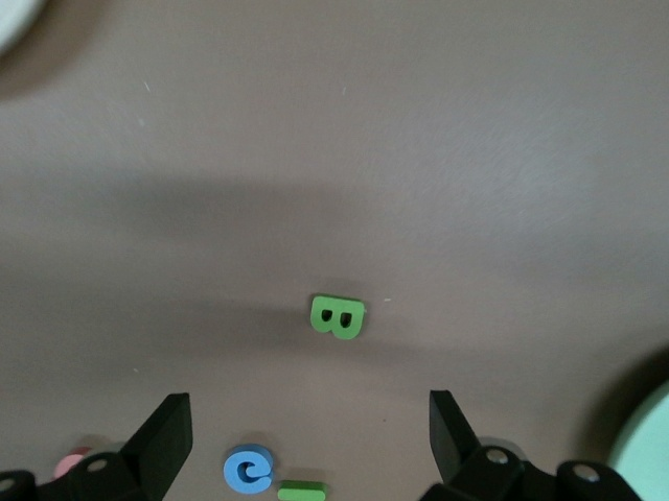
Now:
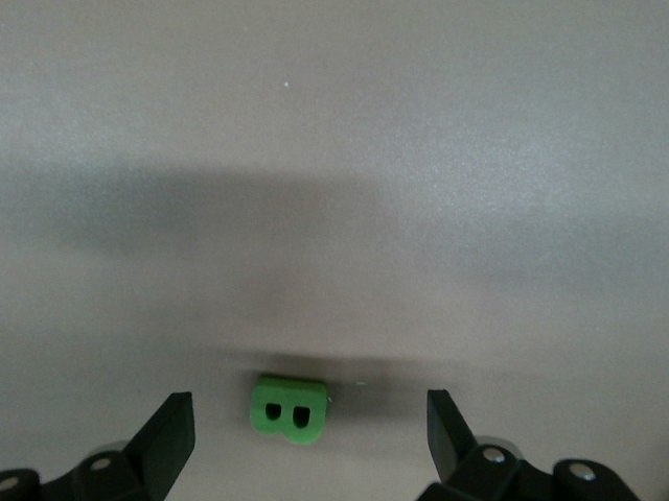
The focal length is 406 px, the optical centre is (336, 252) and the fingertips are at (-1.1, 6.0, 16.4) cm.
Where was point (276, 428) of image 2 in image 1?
[328, 327]
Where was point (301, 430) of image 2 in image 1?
[345, 329]
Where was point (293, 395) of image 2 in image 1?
[341, 304]
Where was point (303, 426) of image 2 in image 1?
[347, 326]
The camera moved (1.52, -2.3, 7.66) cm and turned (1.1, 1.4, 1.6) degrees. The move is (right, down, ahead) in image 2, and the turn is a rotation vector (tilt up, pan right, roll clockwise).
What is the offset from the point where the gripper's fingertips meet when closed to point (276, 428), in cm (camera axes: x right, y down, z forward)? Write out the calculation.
Match in image 1: (328, 327)
Lens distortion: small
With the camera's turn undone = (328, 327) rotated by (-1.1, -1.4, -1.6) degrees = (320, 335)
Parallax in y = 335 - 428 = -93 px
Pixels from centre = 335 - 252 = 83 px
Depth = (focal length * move down - pixels from centre * move ahead) / parallax = (406 * (-2.3) - 83 * 7.66) / (-93) = (-933.8 - 635.78) / (-93) = -1569.58 / (-93) = 16.9 cm
Right of the camera = (x - centre x) * depth / focal length = (276 - 336) * 16.9 / 406 = -2.5 cm
Down from the camera = (y - centre y) * depth / focal length = (428 - 252) * 16.9 / 406 = 7.3 cm
From the fingertips = (right, down, depth) - fingertips = (-2.5, 7.3, 16.9) - (-1.1, 6.0, 16.4) = (-1.4, 1.3, 0.5) cm
Between the fingers? maybe
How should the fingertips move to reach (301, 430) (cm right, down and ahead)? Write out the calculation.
Match in image 1: (345, 329)
Lens distortion: small
With the camera's turn undone = (345, 329) rotated by (-1.1, -1.4, -1.6) degrees = (337, 337)
Parallax in y = 337 - 430 = -93 px
Pixels from centre = 337 - 252 = 85 px
Depth = (focal length * move down - pixels from centre * move ahead) / parallax = (406 * (-2.3) - 85 * 7.66) / (-93) = (-933.8 - 651.1) / (-93) = -1584.9 / (-93) = 17.0 cm
Right of the camera = (x - centre x) * depth / focal length = (301 - 336) * 17.0 / 406 = -1.5 cm
Down from the camera = (y - centre y) * depth / focal length = (430 - 252) * 17.0 / 406 = 7.5 cm
From the fingertips = (right, down, depth) - fingertips = (-1.5, 7.5, 17.0) - (-1.1, 6.0, 16.4) = (-0.4, 1.5, 0.6) cm
Between the fingers? maybe
